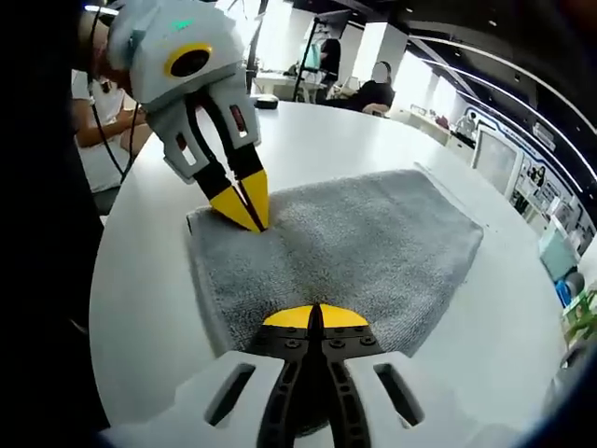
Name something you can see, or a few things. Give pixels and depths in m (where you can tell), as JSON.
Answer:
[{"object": "table", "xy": [139, 280]}, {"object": "towel", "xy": [373, 248], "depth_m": 0.158}]

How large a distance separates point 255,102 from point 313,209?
0.471m

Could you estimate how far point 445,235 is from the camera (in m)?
0.194

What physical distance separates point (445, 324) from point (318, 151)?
0.301 m

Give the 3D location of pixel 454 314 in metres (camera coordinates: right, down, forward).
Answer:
(0.139, 0.093, 0.134)

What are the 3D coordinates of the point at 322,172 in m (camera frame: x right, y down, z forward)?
(0.017, -0.062, 0.266)

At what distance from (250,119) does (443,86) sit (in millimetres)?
6681

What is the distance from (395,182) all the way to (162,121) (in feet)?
0.873

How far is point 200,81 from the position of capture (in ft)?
0.295

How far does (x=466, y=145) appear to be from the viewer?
1869mm

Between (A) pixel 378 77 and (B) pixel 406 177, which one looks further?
(A) pixel 378 77

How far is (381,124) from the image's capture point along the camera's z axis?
0.679m

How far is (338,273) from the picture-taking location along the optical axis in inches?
5.33

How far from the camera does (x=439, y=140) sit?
2.525m

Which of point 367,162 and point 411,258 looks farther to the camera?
point 367,162

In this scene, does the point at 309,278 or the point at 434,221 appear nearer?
the point at 309,278

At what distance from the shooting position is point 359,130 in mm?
497

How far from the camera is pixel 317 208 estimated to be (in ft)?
0.590
